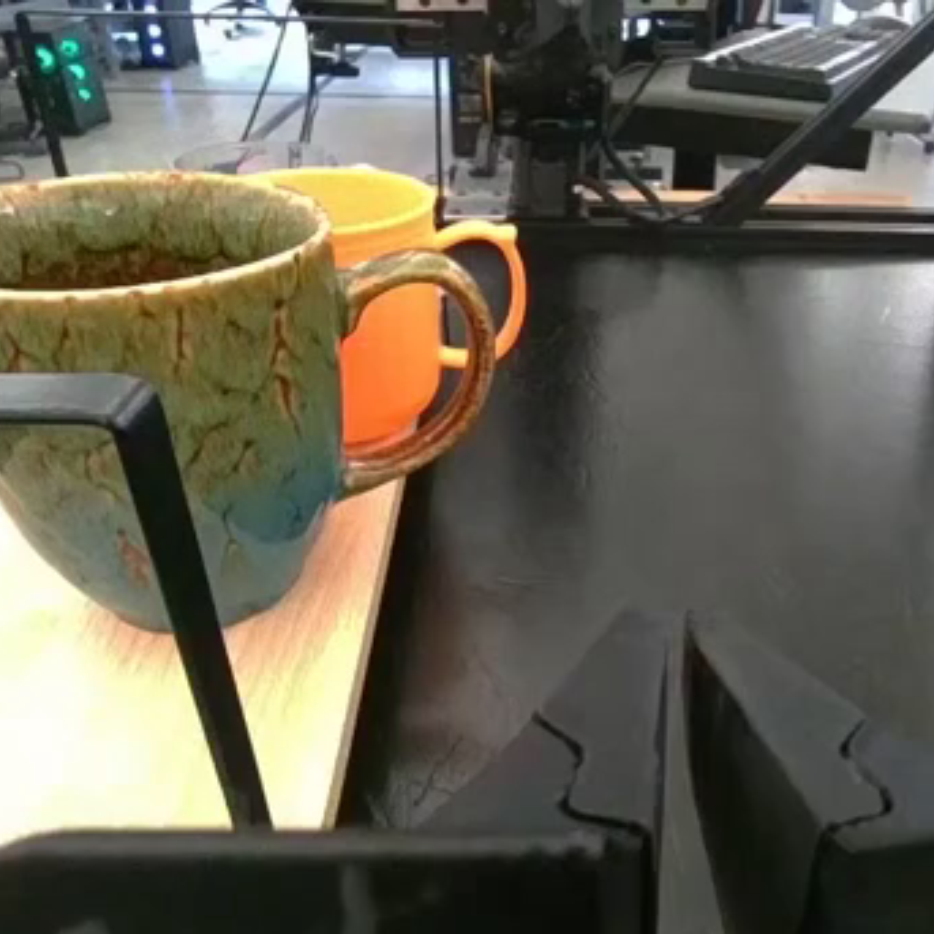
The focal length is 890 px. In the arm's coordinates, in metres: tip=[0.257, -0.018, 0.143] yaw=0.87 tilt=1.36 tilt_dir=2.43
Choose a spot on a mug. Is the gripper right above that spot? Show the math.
Mug: pixel (115, 254)
Where the gripper would land: below the image
Offset right in the image ≈ -0.149 m
Offset up in the image ≈ 0.169 m
Image right, in the arm's axes = (cos(yaw), sin(yaw)) = (cos(0.87), sin(0.87)) = (0.645, 0.764)
Image up, in the arm's axes = (-sin(yaw), cos(yaw)) = (-0.764, 0.645)
Move = offset right × image right + offset up × image up = -0.149 × (0.645, 0.764) + 0.169 × (-0.764, 0.645) = (-0.225, -0.005) m
New position = tip + move = (0.257, -0.018) + (-0.225, -0.005) = (0.032, -0.023) m
Distance to move = √((-0.225)² + (-0.005)²) = 0.225 m
Lined up (within 0.02 m)? 0.225 ≥ 0.02, so no
